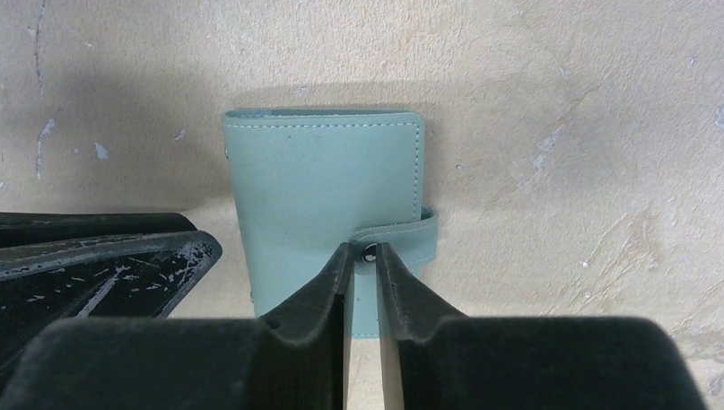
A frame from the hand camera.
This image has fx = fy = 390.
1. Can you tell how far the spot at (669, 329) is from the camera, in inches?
7.7
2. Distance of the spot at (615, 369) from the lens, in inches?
1.2
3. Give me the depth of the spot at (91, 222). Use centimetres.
13.5
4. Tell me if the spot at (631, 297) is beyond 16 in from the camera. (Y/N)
N.
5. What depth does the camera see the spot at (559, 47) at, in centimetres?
14.2
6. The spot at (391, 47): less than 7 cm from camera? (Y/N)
N.
